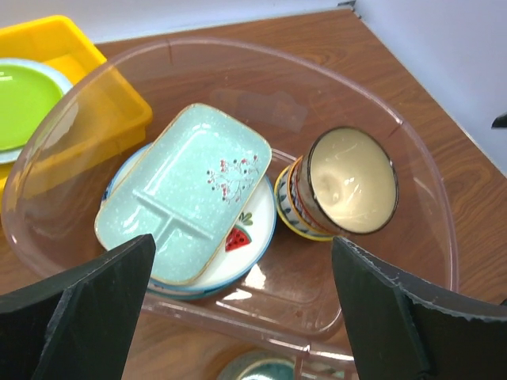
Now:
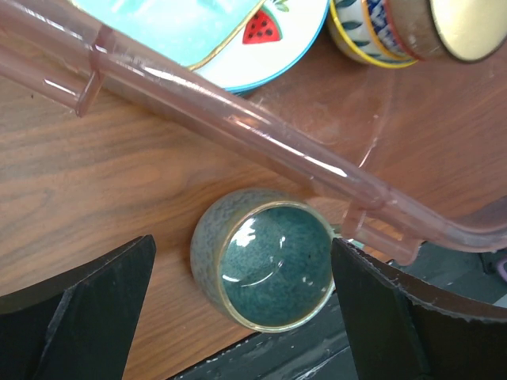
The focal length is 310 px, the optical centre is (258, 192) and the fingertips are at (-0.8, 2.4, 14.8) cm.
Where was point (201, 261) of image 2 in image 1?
out of view
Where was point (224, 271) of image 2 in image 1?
out of view
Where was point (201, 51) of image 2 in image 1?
[198, 267]
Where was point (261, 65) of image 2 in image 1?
[241, 261]
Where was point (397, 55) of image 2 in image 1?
[327, 234]
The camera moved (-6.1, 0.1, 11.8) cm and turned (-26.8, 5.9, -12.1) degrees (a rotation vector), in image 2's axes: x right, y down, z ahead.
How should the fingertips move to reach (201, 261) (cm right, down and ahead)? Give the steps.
In image 1: out of view, so can't triangulate
Depth by eye ≈ 21.4 cm
Right of the camera = (x − centre x) × depth / focal length = (201 − 258) × 21.4 / 310 = -3.9 cm
Down from the camera = (y − centre y) × depth / focal length = (261 − 192) × 21.4 / 310 = 4.8 cm
Offset = (right, down, depth) − fingertips = (-3.9, 4.8, 21.4) − (-0.8, 2.4, 14.8) = (-3.1, 2.4, 6.6) cm
Between the fingers? no
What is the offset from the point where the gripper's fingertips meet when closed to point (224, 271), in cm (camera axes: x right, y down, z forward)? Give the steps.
In image 1: out of view, so can't triangulate
Depth by eye ≈ 27.2 cm
Right of the camera = (x − centre x) × depth / focal length = (224 − 258) × 27.2 / 310 = -3.0 cm
Down from the camera = (y − centre y) × depth / focal length = (271 − 192) × 27.2 / 310 = 6.9 cm
Offset = (right, down, depth) − fingertips = (-3.0, 6.9, 27.2) − (-0.8, 2.4, 14.8) = (-2.2, 4.5, 12.4) cm
Between the fingers? no
